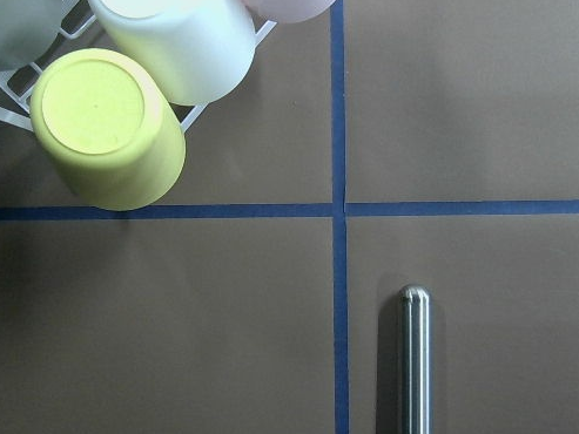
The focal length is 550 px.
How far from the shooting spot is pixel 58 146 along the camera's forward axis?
0.241m

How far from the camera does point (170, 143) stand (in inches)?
11.04

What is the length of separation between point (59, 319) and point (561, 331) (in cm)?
35.7

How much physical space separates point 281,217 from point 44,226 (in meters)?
0.173

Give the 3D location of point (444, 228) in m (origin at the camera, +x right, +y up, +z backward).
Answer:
(0.110, -0.008, -0.386)

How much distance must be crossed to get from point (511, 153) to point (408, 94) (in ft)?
0.278

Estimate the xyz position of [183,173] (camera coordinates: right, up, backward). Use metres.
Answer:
(-0.077, 0.032, -0.399)

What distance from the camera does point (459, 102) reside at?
0.389 metres

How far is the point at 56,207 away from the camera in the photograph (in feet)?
1.323

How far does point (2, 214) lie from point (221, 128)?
6.76 inches

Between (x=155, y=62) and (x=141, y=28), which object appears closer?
(x=141, y=28)

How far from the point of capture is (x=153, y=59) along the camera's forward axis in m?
0.268

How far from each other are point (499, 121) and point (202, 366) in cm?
27.5

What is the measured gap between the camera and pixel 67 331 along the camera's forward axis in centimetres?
39.9

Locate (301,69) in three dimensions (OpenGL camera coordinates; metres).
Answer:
(0.009, 0.107, -0.397)

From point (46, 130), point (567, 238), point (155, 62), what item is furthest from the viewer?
point (567, 238)

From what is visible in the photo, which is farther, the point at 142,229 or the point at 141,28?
the point at 142,229

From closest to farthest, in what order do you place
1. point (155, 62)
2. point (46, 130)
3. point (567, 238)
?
1. point (46, 130)
2. point (155, 62)
3. point (567, 238)

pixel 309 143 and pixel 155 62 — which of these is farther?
pixel 309 143

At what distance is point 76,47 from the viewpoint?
0.402m

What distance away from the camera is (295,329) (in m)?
0.389

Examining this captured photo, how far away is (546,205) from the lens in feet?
1.253

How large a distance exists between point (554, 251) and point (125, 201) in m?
0.290
